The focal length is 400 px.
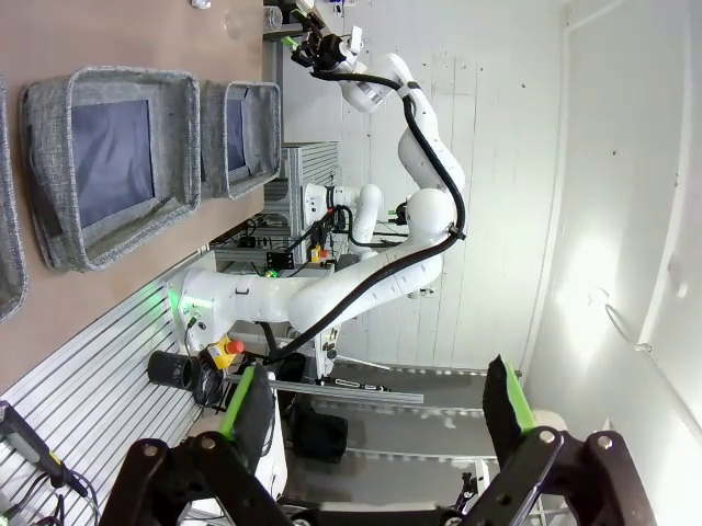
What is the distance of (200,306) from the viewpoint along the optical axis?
0.906 meters

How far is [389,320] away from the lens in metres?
4.038

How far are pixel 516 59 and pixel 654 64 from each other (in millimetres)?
1566

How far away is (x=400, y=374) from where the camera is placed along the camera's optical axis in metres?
4.183

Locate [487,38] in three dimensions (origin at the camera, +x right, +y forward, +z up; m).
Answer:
(1.160, 2.946, 2.011)

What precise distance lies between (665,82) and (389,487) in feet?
11.422

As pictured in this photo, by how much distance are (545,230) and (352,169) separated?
1.881 m

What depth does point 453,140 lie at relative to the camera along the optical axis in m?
3.345

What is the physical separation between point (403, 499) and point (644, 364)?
2123mm

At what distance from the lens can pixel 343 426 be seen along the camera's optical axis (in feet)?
9.759

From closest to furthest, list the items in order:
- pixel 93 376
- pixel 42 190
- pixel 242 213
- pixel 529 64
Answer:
pixel 42 190 → pixel 93 376 → pixel 242 213 → pixel 529 64

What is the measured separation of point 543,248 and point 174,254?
137.55 inches

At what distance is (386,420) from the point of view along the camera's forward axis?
3631 mm

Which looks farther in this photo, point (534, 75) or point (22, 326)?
point (534, 75)

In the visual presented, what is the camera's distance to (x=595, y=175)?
99.54 inches

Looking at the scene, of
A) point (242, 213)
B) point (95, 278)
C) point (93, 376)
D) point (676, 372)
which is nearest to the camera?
point (95, 278)

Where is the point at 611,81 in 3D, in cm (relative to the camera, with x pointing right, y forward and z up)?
(177.6, 213.2, 129.7)

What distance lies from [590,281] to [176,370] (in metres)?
2.810

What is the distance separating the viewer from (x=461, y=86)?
3.158 meters

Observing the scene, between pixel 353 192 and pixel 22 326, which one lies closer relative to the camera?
pixel 22 326

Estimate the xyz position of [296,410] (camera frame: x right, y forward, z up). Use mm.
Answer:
(-457, 2988, -1114)

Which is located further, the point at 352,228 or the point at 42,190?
the point at 352,228

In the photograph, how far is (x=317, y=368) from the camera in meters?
2.267
